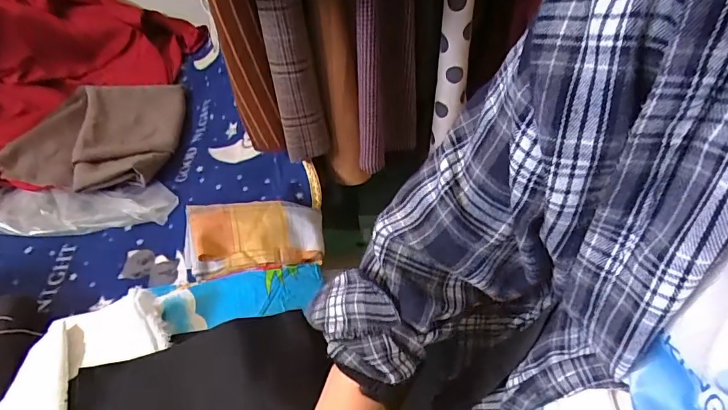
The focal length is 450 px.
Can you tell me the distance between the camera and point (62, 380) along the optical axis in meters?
0.462

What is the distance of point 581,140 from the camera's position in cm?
22.3

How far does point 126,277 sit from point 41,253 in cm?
14.2

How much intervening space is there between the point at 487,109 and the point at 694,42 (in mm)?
123

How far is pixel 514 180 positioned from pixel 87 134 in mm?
762

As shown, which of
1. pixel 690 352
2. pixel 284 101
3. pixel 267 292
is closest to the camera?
pixel 690 352

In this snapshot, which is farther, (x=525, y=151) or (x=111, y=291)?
(x=111, y=291)

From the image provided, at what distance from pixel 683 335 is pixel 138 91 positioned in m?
0.905

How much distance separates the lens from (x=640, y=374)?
270 mm

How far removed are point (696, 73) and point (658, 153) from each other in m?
0.035

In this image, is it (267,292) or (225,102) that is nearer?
(267,292)

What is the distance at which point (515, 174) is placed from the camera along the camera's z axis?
26.2 centimetres

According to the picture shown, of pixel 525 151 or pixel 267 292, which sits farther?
pixel 267 292

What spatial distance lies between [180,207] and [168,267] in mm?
115

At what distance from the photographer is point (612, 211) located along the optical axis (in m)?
0.225

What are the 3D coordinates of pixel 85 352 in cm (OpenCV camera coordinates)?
(-30.6, 16.3, 49.2)

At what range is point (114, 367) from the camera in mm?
442

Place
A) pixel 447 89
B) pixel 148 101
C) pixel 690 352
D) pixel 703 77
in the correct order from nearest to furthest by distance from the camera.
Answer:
pixel 703 77
pixel 690 352
pixel 447 89
pixel 148 101

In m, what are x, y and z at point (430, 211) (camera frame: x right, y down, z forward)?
(0.047, 0.004, 0.321)

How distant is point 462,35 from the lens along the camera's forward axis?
24.92 inches

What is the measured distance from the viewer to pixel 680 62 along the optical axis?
0.575 ft

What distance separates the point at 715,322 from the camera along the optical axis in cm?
20.9

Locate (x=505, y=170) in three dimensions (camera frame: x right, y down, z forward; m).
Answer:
(0.086, -0.021, 0.275)
